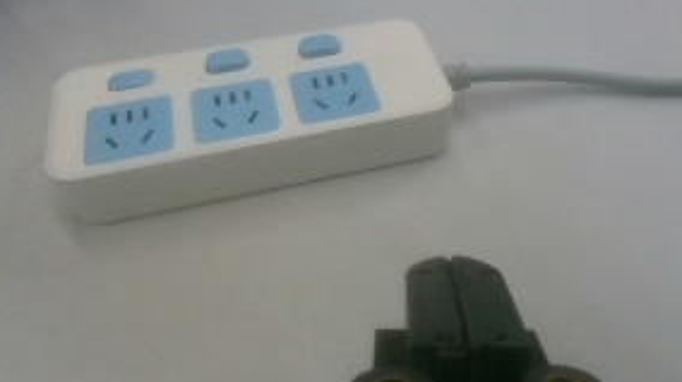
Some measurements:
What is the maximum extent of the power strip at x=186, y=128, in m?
0.163
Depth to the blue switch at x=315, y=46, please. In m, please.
0.237
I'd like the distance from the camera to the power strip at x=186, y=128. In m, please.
0.210
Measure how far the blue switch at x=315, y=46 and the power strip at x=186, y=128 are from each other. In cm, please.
7.0
